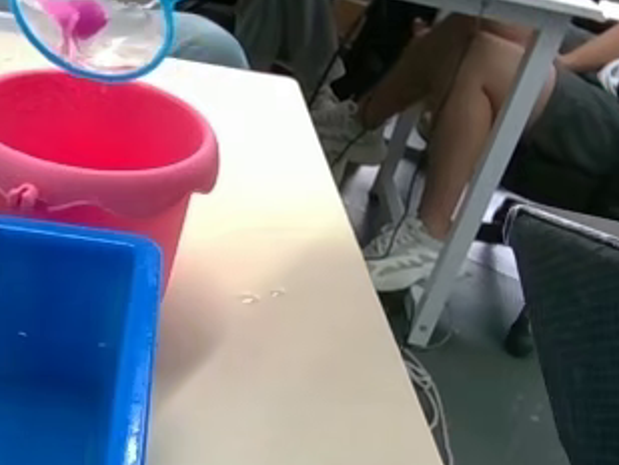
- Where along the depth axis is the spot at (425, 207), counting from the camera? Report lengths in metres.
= 1.564
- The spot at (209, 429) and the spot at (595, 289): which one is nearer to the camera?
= spot at (595, 289)
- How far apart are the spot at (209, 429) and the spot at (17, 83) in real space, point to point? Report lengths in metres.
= 0.172
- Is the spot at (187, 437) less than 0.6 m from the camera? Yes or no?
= Yes.
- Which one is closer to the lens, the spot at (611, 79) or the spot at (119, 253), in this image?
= spot at (119, 253)
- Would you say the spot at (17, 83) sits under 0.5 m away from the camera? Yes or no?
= Yes.
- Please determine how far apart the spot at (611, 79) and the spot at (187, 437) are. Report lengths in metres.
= 1.558
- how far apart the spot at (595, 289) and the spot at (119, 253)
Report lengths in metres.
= 0.210
